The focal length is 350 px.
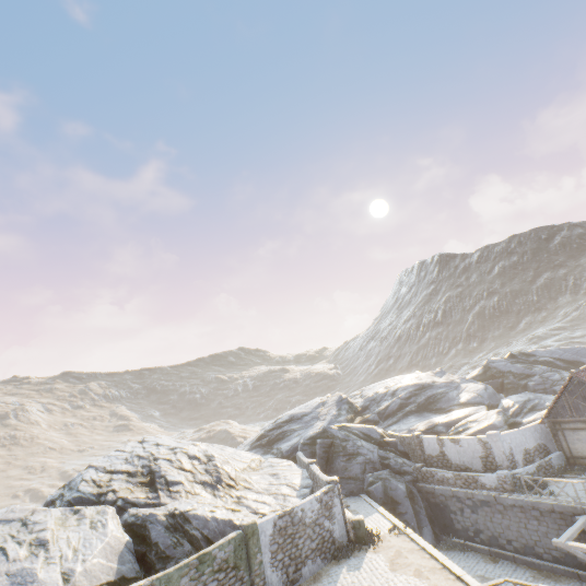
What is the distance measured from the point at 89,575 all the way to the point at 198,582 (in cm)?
399

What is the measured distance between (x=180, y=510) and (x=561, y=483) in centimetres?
2202

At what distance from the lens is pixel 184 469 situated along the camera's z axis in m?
23.6

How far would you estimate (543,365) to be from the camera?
4170 cm

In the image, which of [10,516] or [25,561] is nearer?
[25,561]

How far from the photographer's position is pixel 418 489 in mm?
26759

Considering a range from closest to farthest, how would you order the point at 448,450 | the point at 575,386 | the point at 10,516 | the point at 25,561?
the point at 25,561, the point at 10,516, the point at 575,386, the point at 448,450

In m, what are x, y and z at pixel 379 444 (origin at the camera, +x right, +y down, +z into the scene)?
(7.12, 12.55, 29.99)

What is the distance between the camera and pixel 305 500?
59.8ft

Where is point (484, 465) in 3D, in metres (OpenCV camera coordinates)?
(12.51, 11.27, 24.03)

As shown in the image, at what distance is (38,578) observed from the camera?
480 inches

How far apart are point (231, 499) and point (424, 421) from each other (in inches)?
796

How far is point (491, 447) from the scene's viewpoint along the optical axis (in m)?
23.6

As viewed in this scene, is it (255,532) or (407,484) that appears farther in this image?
(407,484)

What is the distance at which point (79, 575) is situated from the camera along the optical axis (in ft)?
41.9

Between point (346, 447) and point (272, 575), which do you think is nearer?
point (272, 575)

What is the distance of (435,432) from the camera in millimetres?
31691

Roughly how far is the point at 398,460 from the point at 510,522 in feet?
26.8

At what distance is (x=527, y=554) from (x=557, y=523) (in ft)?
8.92

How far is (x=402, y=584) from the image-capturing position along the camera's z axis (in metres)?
15.1

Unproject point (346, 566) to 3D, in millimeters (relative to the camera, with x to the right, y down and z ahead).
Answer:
(2436, 12889, 17234)

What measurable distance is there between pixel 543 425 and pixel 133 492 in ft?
88.9

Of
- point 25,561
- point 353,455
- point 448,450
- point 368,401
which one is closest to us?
point 25,561
